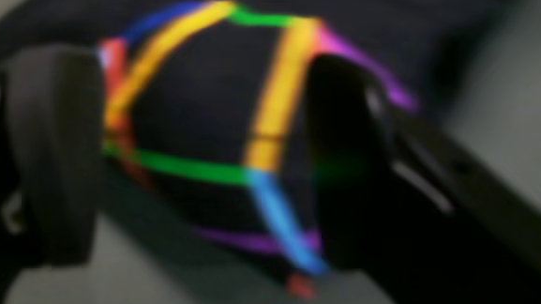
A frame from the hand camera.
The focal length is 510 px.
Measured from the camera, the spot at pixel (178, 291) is 20.7 centimeters away.
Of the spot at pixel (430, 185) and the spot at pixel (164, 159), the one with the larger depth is the spot at pixel (164, 159).
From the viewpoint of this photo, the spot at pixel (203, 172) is 17.6 centimeters away.
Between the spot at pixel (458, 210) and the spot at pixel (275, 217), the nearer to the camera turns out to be the spot at pixel (458, 210).
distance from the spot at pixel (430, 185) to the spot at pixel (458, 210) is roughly 0.6 centimeters
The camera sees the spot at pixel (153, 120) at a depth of 18.0 centimeters.
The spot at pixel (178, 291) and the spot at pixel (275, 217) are 6.2 centimeters apart.
